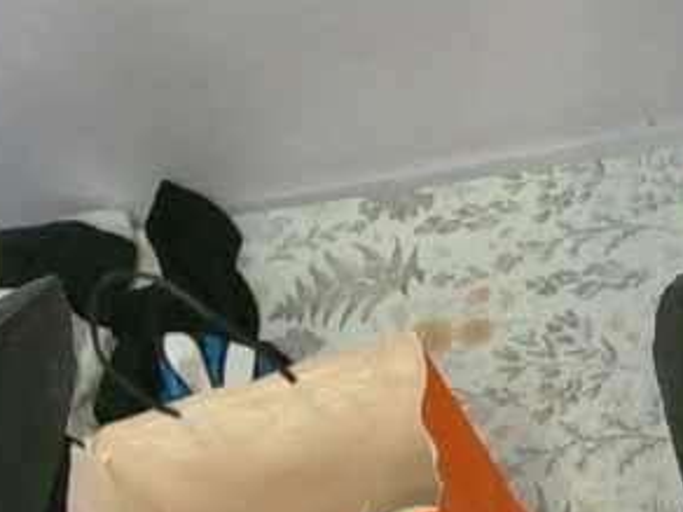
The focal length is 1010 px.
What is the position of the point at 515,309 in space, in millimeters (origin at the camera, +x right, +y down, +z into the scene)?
(149, 45, 865)

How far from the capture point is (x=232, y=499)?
64.8 centimetres

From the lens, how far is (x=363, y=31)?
2.917 feet

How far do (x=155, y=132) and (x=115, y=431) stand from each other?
49.5 centimetres

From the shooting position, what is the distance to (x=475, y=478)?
584 mm

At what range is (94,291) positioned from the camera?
981 mm

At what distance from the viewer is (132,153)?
3.489 feet

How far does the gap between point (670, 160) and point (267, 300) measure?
398 mm

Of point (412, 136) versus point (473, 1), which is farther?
point (412, 136)

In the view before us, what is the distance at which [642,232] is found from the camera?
2.828 feet

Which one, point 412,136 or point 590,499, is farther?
point 412,136

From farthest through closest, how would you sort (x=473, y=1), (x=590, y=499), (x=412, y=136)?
(x=412, y=136) > (x=473, y=1) > (x=590, y=499)

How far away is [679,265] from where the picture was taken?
2.729 ft

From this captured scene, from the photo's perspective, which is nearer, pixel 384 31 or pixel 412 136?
pixel 384 31

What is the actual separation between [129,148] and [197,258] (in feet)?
0.470

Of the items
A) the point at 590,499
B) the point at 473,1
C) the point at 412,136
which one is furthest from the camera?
the point at 412,136

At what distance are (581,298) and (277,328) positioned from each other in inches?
11.22

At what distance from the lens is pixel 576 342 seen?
0.821 meters

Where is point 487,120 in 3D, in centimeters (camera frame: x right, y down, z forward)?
(13.9, -12.9, 94.9)

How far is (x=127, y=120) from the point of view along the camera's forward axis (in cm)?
102.5

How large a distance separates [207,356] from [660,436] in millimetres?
358

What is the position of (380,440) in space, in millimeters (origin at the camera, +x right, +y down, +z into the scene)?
(24, 109, 617)

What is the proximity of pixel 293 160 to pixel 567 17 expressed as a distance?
0.324m
